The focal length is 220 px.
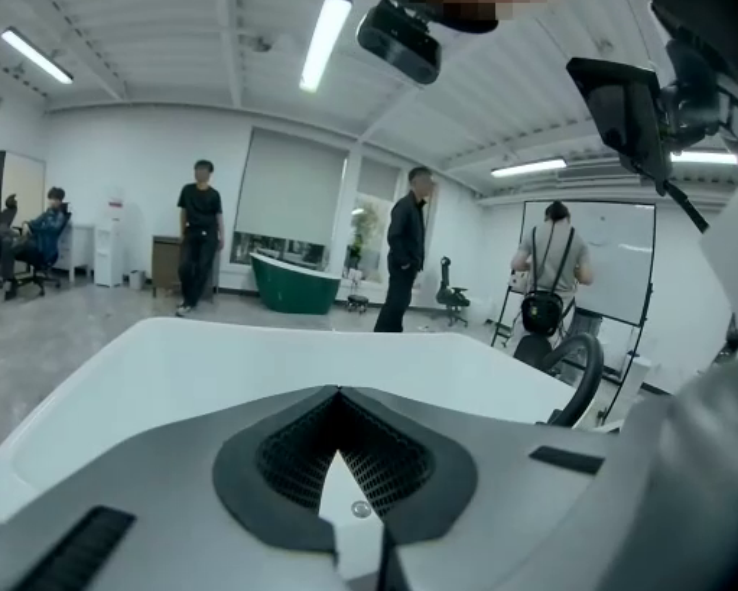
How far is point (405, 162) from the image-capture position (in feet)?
11.41

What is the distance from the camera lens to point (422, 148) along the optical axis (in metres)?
3.21

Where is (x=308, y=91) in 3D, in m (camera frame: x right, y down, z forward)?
(-0.667, -2.563, 1.998)

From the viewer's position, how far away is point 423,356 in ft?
3.25

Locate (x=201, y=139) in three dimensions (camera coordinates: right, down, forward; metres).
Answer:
(-2.240, -2.163, 2.004)

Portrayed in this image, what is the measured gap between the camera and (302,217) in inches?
121.22

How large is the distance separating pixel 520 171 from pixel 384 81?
87.10 inches

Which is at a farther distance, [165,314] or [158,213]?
[158,213]

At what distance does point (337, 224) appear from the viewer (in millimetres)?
3277

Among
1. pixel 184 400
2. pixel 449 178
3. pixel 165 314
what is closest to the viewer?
pixel 184 400

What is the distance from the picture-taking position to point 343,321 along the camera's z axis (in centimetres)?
279.9

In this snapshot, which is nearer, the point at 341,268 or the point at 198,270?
the point at 198,270

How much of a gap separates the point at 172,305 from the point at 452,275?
4.79m

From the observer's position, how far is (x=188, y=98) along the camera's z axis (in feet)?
5.21

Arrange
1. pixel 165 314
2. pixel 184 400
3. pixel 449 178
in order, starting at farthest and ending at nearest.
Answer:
pixel 449 178 > pixel 165 314 > pixel 184 400

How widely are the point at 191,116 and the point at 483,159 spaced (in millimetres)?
4330

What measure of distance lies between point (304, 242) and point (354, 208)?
98.2 cm

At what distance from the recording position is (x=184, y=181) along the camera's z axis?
6.780ft

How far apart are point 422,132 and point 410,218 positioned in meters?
2.16

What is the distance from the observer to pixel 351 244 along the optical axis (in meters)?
3.49

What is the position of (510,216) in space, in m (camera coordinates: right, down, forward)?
(2.976, -1.579, 4.047)

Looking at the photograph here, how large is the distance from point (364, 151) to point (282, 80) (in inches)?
65.74
